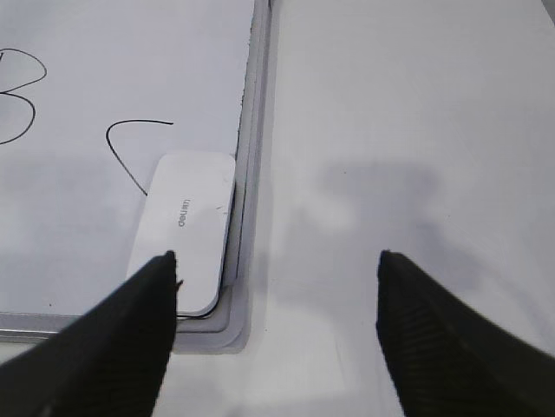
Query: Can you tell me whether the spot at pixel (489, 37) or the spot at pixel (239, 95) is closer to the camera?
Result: spot at pixel (239, 95)
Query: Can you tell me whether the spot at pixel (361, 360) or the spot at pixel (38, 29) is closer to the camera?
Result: spot at pixel (361, 360)
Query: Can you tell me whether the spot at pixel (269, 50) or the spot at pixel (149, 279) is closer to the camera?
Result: spot at pixel (149, 279)
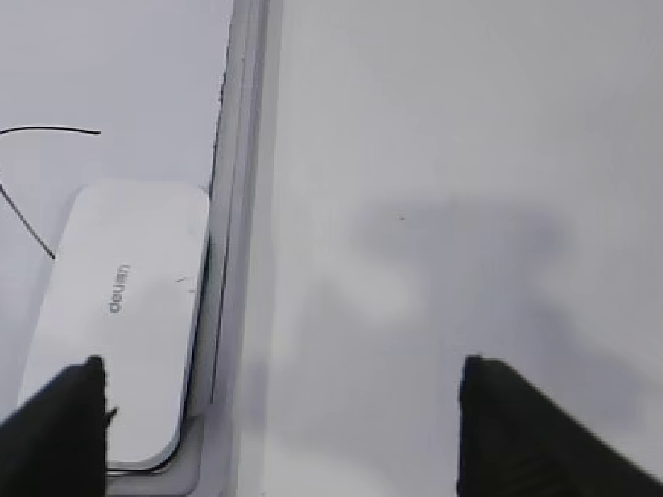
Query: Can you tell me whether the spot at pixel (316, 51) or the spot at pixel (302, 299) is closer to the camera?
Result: spot at pixel (302, 299)
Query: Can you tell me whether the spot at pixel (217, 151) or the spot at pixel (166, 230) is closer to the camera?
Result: spot at pixel (166, 230)
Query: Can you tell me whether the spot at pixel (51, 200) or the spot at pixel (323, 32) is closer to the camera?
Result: spot at pixel (51, 200)
